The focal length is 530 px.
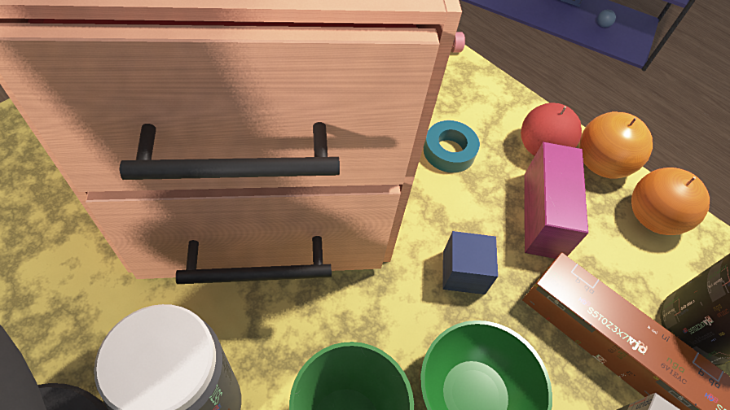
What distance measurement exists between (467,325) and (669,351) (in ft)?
0.564

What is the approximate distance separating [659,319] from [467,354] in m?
0.198

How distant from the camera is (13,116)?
22.31 inches

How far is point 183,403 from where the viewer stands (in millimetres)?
301

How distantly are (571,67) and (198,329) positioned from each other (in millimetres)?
1679

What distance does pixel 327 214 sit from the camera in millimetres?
406

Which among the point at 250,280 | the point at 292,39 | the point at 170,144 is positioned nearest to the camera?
the point at 292,39

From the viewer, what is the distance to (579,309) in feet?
1.508

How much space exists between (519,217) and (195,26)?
395 millimetres

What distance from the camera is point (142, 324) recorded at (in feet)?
1.055

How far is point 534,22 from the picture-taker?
1.808m

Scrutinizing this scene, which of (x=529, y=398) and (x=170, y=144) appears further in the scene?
(x=529, y=398)

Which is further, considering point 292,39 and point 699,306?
point 699,306

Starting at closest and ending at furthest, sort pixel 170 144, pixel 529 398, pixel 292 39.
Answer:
pixel 292 39
pixel 170 144
pixel 529 398

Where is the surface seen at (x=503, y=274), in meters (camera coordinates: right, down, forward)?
(0.135, 0.068, 0.516)

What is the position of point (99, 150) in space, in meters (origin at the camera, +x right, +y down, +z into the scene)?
(-0.160, -0.033, 0.319)

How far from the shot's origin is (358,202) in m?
0.396

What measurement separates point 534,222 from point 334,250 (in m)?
0.201

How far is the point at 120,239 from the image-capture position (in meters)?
0.410

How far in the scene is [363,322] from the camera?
1.567 ft

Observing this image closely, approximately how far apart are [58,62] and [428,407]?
33.6 centimetres

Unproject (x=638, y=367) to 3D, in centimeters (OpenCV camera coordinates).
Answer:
(22.9, 13.6, 44.3)
